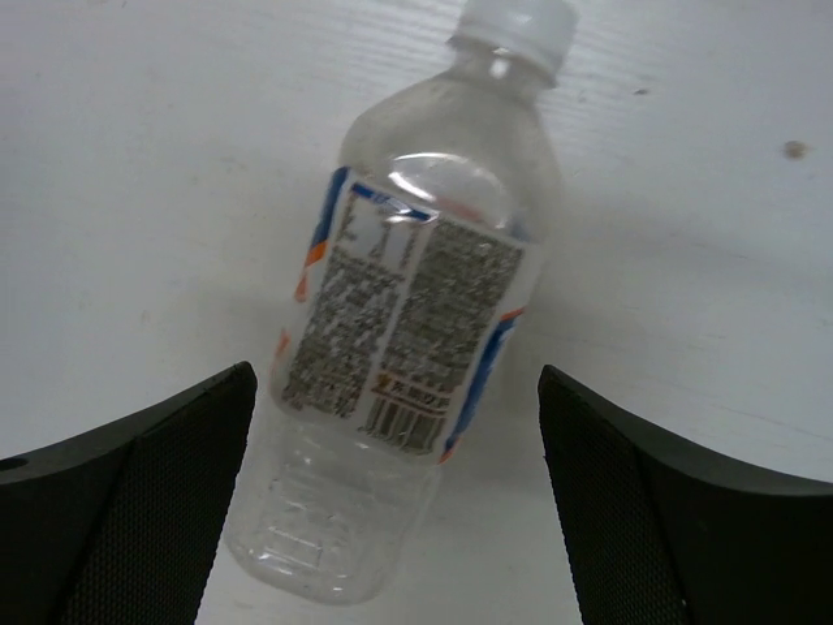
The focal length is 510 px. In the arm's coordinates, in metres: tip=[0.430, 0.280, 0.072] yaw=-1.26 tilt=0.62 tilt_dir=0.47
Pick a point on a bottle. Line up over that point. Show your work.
Bottle: at (389, 326)
Spot straight below the gripper: (395, 377)
Gap right in the image ≈ -0.001 m
Gap up in the image ≈ 0.018 m
Image right, in the arm's axes = (cos(yaw), sin(yaw)) = (cos(-1.26), sin(-1.26)) = (0.306, -0.952)
Image up, in the arm's axes = (-sin(yaw), cos(yaw)) = (0.952, 0.306)
Move = gap right × image right + gap up × image up = -0.001 × (0.306, -0.952) + 0.018 × (0.952, 0.306) = (0.017, 0.006) m
Target = tip + move = (0.430, 0.280) + (0.017, 0.006) = (0.447, 0.286) m
Length of the move = √(0.017² + 0.006²) = 0.018 m
Already lined up (within 0.02 m)? 0.018 < 0.02, so yes
